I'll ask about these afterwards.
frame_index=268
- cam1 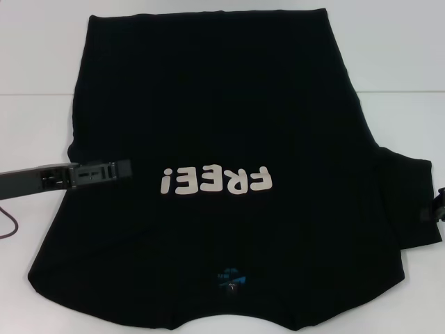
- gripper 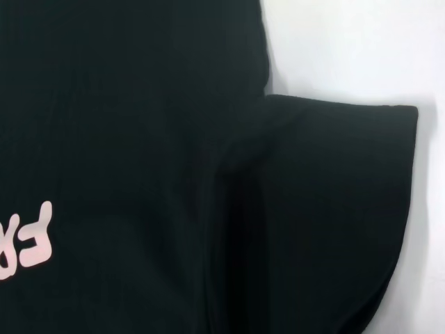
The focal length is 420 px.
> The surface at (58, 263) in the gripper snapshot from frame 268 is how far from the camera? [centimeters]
29.8 cm.
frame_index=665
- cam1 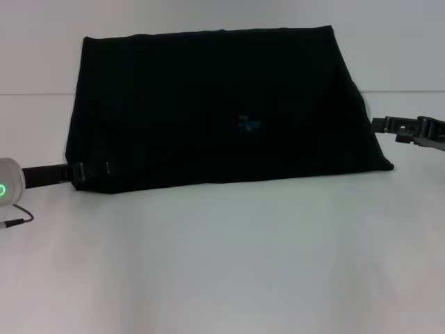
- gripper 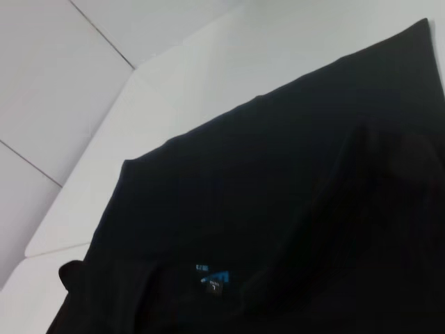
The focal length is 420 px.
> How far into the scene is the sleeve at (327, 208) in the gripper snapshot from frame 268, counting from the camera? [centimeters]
21.8 cm.
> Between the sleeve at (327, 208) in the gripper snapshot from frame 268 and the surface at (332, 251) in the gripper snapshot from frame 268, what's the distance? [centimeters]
2.2 cm.
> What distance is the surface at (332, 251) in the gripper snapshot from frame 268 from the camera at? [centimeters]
21.1 cm.
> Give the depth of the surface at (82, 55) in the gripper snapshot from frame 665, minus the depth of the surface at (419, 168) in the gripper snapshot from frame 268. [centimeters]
81.3 cm.
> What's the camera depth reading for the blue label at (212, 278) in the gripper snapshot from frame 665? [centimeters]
42.9 cm.
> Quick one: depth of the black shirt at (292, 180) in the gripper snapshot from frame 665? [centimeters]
45.0 cm.
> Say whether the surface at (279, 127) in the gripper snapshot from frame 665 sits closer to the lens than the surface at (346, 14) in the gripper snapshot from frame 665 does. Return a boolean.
True
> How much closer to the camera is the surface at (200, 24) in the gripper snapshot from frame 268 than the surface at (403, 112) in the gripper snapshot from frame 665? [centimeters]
11.8 cm.
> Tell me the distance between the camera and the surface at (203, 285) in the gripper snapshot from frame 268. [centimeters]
23.6 cm.
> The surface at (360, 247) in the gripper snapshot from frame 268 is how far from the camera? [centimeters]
20.6 cm.
